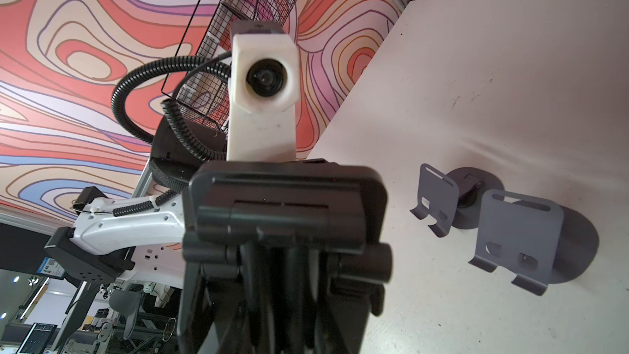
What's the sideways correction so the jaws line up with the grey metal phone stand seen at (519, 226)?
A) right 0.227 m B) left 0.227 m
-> A
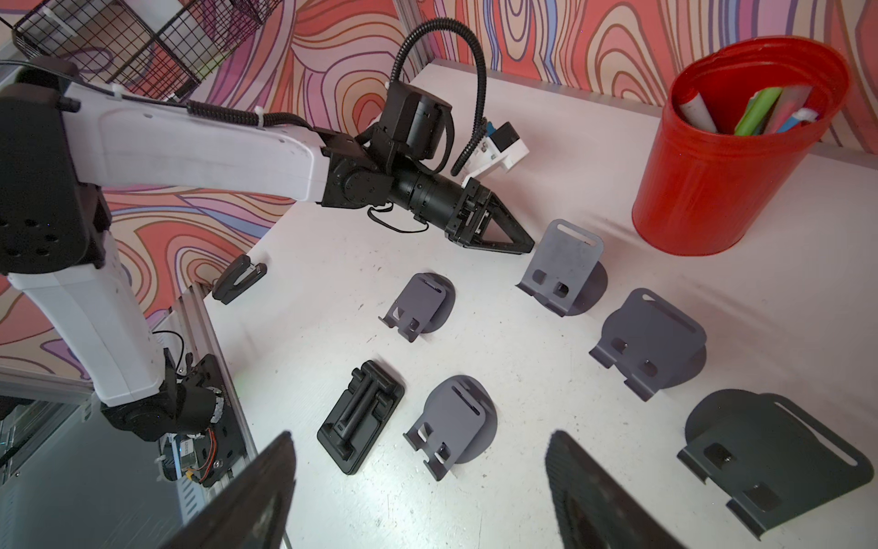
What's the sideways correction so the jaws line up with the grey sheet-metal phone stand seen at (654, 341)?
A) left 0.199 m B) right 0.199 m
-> B
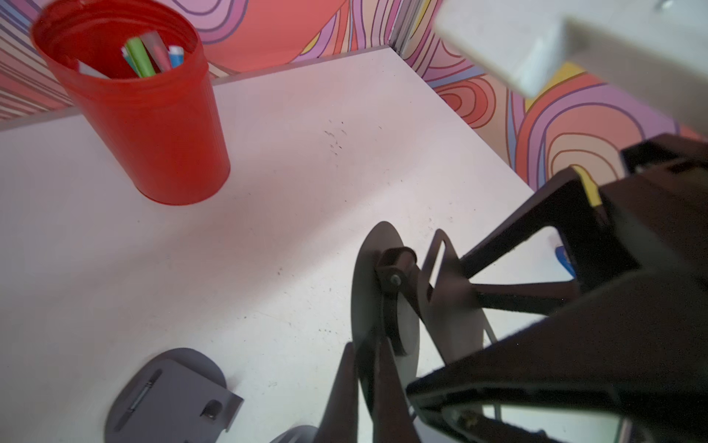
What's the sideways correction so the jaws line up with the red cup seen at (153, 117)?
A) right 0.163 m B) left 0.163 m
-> B
